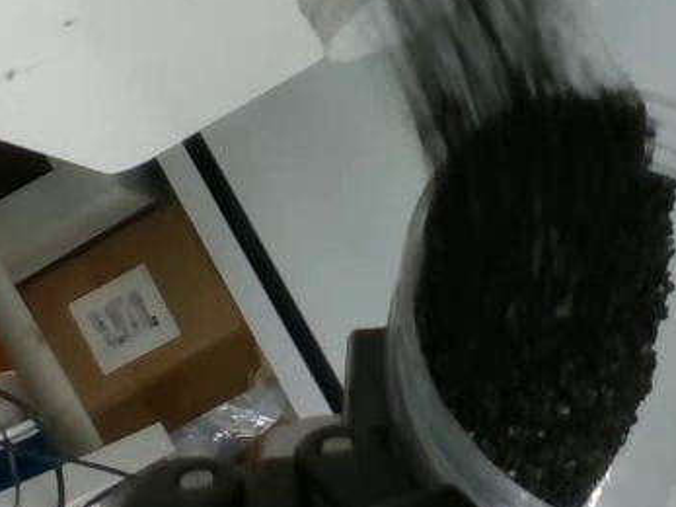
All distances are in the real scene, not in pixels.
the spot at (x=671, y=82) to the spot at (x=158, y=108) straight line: 52.3 cm
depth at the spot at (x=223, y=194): 101.2 cm
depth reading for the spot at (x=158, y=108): 77.3 cm
